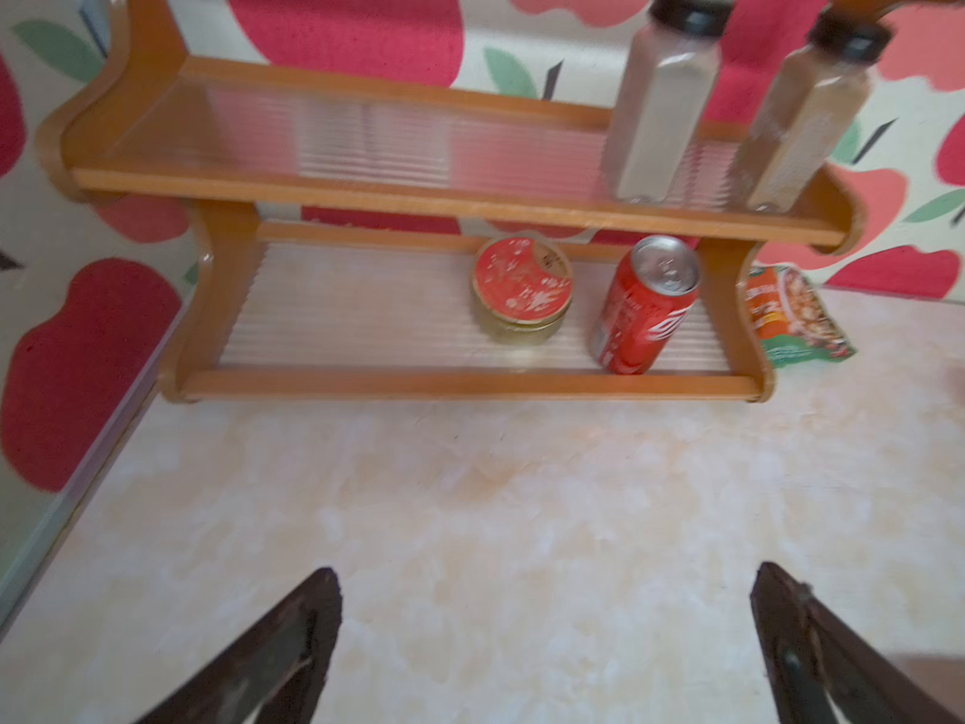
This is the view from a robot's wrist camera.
**Question:** Does the red can near <653, 295> have a width larger than 3.7 cm?
a: Yes b: No
**Answer:** a: Yes

**Question:** The green packet near <798, 333> is fixed in place; which horizontal direction should the red can near <653, 295> be shifted to reach it?
a: right b: left
**Answer:** a: right

